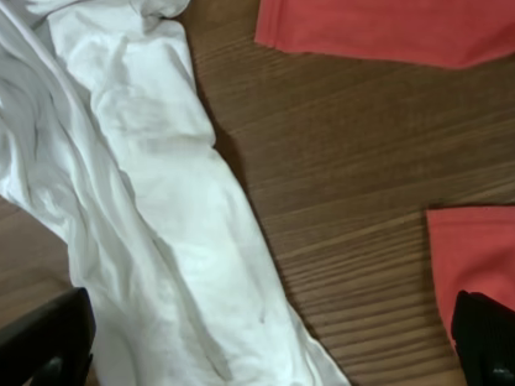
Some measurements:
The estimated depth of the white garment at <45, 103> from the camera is 315 mm.
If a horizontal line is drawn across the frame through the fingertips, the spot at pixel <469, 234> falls above it.
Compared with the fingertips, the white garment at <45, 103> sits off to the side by 189 mm to the left.
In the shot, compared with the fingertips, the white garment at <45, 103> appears higher.
